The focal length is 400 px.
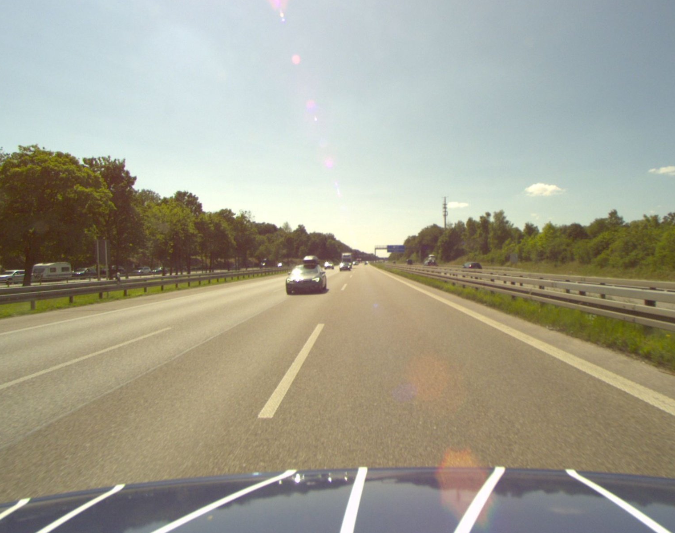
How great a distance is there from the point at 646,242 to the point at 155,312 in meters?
52.0

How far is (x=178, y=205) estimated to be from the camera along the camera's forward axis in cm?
5589

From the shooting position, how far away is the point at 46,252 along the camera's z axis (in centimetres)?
2839

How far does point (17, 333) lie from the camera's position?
11.3 meters

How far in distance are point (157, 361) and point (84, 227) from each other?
2950 cm

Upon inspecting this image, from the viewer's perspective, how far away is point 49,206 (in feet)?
103

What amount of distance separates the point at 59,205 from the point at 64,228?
1984mm

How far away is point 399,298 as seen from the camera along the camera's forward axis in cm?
1729

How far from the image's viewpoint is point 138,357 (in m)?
7.79

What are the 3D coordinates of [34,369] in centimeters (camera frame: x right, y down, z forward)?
(-500, 172, 710)

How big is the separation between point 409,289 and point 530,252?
6429cm

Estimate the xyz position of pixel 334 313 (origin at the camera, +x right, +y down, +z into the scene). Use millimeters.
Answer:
(-44, 1496, 12821)

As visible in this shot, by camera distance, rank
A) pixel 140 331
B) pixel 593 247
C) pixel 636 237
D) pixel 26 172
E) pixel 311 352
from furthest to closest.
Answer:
pixel 593 247 > pixel 636 237 > pixel 26 172 > pixel 140 331 > pixel 311 352

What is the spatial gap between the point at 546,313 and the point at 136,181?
41.7 metres

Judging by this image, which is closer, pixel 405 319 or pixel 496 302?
pixel 405 319

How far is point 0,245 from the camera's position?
93.3 ft

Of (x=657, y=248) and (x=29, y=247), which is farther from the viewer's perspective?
(x=657, y=248)

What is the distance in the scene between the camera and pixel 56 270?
56.0 metres

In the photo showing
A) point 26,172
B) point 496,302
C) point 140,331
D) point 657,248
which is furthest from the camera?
point 657,248

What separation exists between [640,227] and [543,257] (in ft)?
81.1

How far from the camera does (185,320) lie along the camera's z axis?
41.3ft

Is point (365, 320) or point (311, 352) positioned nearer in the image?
point (311, 352)

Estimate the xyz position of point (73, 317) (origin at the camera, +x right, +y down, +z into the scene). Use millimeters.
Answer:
(-8827, 1734, 14303)
